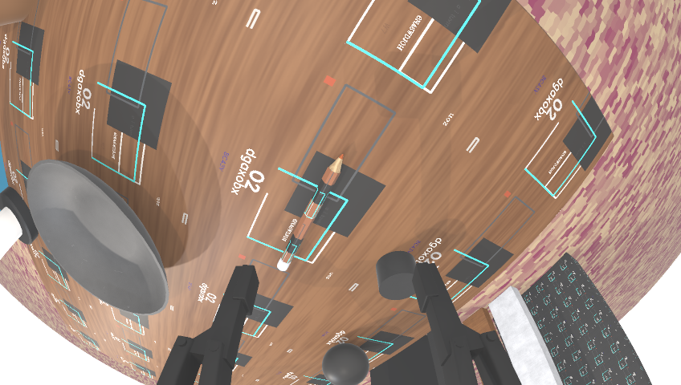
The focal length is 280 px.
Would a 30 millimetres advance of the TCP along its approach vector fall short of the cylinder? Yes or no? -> Yes
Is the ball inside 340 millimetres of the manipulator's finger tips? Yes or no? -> Yes
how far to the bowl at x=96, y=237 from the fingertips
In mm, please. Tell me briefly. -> 272 millimetres in a straight line.
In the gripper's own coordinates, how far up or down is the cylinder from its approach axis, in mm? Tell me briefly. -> Estimate: 53 millimetres down.
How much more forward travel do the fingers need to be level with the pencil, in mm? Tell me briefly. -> Approx. 62 millimetres.
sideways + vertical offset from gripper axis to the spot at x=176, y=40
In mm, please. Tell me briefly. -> Just 98 millimetres left and 119 millimetres up.
